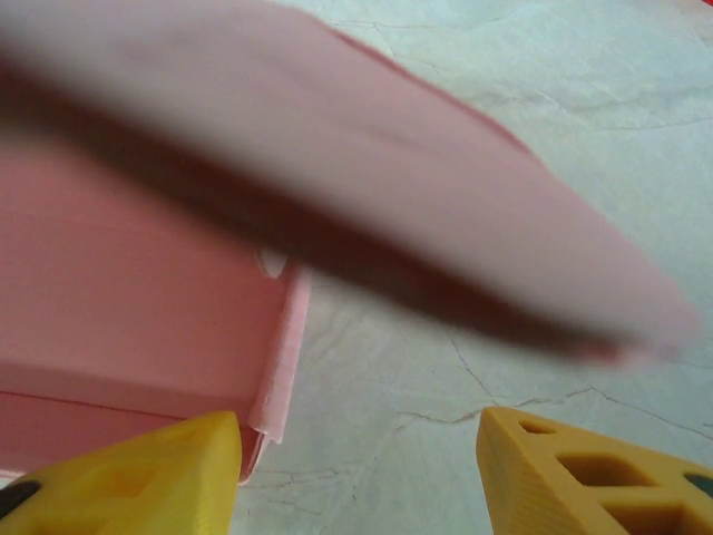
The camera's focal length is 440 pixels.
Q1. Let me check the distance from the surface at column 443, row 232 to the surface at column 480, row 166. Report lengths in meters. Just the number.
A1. 0.034

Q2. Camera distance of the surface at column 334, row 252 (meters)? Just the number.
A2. 0.153

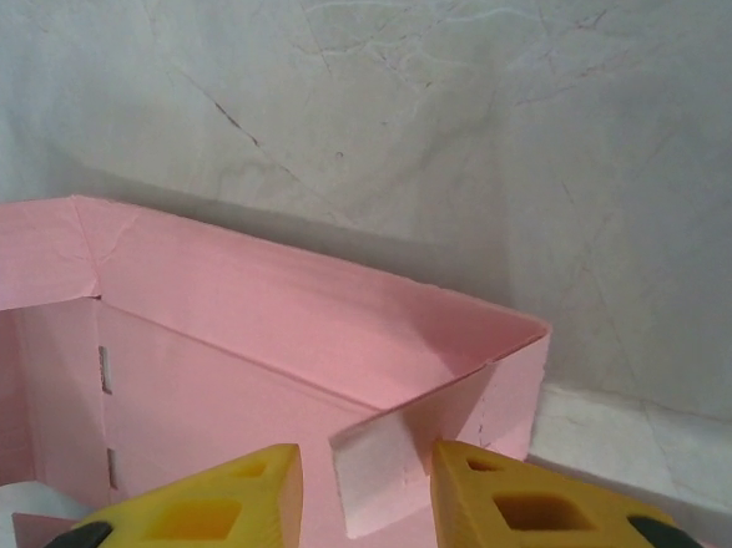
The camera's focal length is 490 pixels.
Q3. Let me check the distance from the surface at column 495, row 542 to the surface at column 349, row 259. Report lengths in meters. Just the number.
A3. 0.075

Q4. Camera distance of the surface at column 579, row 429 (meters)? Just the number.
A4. 0.105

